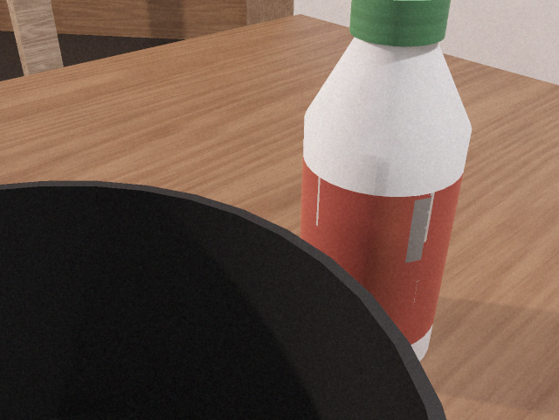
How far from point (106, 303) is the bottle @ (388, 159)?
0.098 metres

How far back from the lens is the bottle @ (388, 159)?
0.178 metres

Can you tell if point (401, 114) is more than 0.079 metres away from the camera? Answer yes or no.
Yes

Between point (247, 226) and point (417, 161), what's closest to the camera?
Point (247, 226)

Between point (426, 352) and point (106, 303), what's closest to the camera?
Point (106, 303)

Estimate the true distance between point (19, 350) and point (401, 114).
0.141 metres

Point (19, 350) is it farther from camera than point (447, 320)? Answer yes or no.
No

